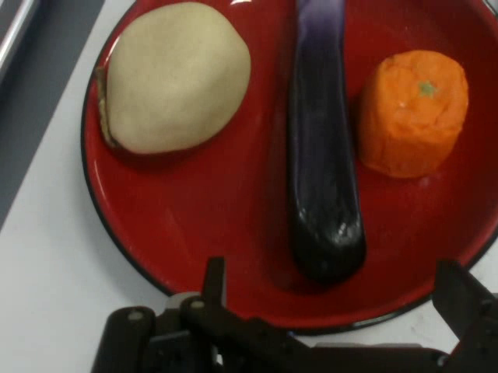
**Question:** Which one is deeper in the image, the red plate or the orange fruit?
**Answer:** red plate

**Question:** From this photo, how wide is the orange fruit? (in millimetres) A rough figure will do.
**Answer:** 51

**Question:** Where along the depth axis is the potato, counting from the camera? (in millimetres) A rough figure will do.
**Answer:** 238

